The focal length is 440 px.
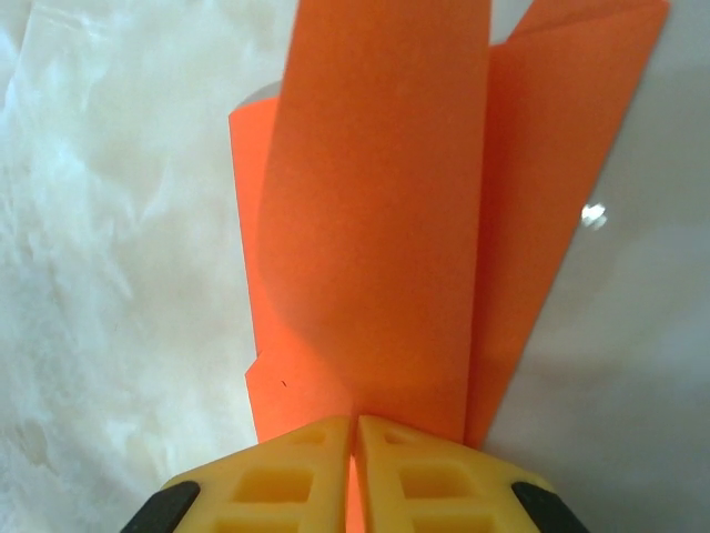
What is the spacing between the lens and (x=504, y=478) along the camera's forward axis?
0.210 ft

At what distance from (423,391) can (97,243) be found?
115mm

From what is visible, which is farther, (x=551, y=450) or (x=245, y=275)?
(x=245, y=275)

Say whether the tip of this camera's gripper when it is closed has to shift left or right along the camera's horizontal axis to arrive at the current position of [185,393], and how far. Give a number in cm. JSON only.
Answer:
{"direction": "left", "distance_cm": 5.0}

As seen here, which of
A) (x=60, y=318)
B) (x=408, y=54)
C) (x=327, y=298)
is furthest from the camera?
(x=60, y=318)

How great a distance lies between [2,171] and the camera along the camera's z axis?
165mm

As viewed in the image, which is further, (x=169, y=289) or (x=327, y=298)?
(x=169, y=289)

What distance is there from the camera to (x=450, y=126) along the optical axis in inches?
2.45

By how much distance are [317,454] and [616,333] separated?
49 mm

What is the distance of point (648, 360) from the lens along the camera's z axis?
0.060 meters

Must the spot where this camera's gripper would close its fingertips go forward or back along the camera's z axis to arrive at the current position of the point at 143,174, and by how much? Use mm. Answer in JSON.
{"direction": "forward", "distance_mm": 22}

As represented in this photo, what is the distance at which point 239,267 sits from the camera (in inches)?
4.02

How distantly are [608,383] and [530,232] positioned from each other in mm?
25

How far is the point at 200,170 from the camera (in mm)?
103

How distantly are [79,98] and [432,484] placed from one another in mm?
137

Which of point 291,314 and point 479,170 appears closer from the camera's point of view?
point 479,170

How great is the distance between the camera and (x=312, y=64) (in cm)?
7.0

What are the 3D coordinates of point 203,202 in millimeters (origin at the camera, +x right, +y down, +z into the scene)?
(-36, -16, 104)

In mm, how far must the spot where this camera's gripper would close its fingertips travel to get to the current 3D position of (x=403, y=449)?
22

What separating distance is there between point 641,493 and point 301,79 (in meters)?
0.083

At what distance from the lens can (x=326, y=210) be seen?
7.6 cm

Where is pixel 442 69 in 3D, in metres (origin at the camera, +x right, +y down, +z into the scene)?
(0.012, -0.028, 0.061)

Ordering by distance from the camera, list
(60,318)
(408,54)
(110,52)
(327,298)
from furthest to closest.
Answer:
(60,318) > (110,52) > (327,298) > (408,54)

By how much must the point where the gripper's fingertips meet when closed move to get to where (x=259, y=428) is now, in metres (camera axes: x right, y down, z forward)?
(-0.025, 0.004, 0.015)

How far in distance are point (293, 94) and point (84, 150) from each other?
0.296 ft

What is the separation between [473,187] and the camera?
6.4 cm

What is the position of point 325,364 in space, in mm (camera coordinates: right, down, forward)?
(-6, 19, 87)
